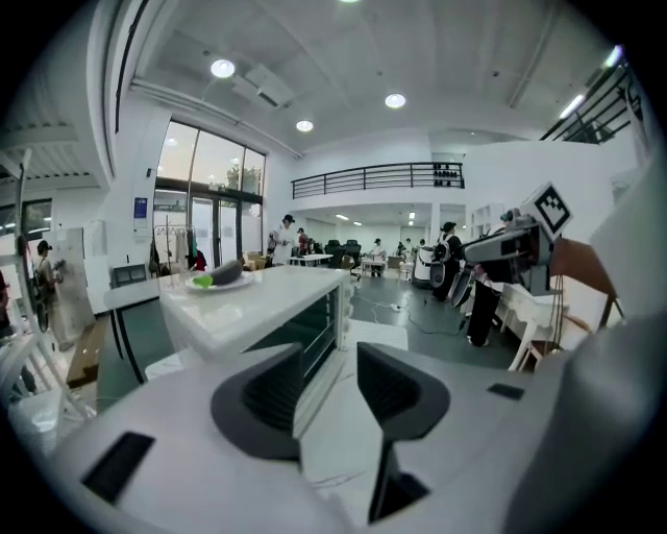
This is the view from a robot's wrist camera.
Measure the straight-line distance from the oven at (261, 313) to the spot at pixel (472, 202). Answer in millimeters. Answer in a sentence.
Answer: The vector from the oven at (261, 313) to the spot at pixel (472, 202) has a length of 4998 mm.
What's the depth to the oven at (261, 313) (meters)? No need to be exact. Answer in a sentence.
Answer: The camera is separated from the oven at (261, 313) by 0.19 m.
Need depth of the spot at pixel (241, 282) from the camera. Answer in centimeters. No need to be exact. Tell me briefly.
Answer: The spot at pixel (241, 282) sits 30 cm from the camera.
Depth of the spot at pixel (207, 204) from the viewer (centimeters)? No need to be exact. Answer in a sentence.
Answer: From the lens, the spot at pixel (207, 204) is about 357 cm away.
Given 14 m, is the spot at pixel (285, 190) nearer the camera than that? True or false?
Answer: True.
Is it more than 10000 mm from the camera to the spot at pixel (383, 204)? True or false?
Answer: False.
